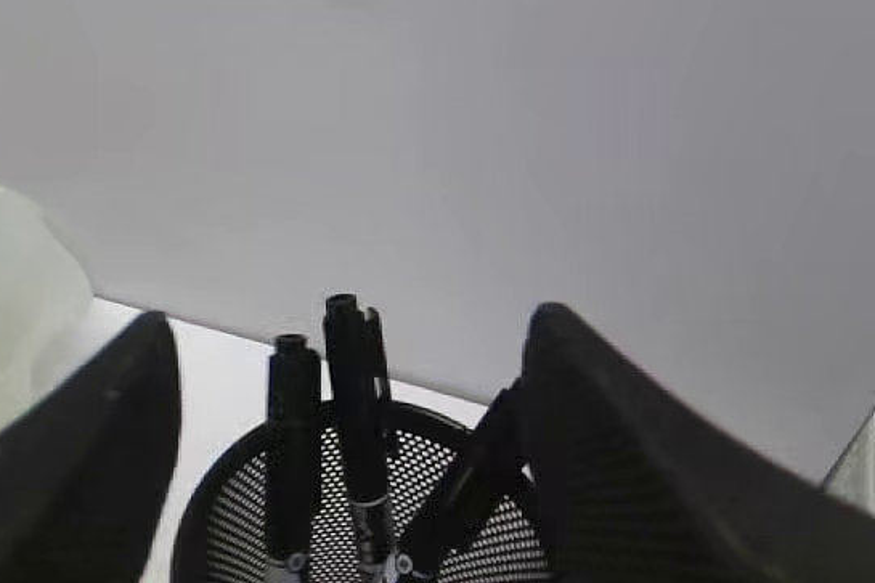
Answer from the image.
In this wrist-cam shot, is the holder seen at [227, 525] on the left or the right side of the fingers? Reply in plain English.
To bring the tool in line with the holder seen at [227, 525], nudge it left.
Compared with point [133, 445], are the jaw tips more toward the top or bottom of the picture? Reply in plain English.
The jaw tips are nearer the top of the picture than point [133, 445].
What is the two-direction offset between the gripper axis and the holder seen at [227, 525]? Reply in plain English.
The alignment correction needed for the holder seen at [227, 525] in the gripper's frame is 1.2 inches to the left and 2.7 inches down.
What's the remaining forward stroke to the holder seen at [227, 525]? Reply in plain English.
Depth-wise, along the approach, the holder seen at [227, 525] lies in front of the fingers by 1.5 inches.
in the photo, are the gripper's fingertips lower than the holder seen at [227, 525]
No.
